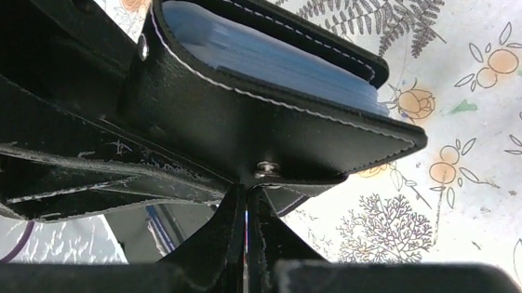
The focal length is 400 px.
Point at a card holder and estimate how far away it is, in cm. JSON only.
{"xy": [248, 93], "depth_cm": 9.3}
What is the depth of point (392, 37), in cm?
22.2
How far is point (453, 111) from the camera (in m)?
0.205
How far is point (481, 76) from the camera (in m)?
0.196
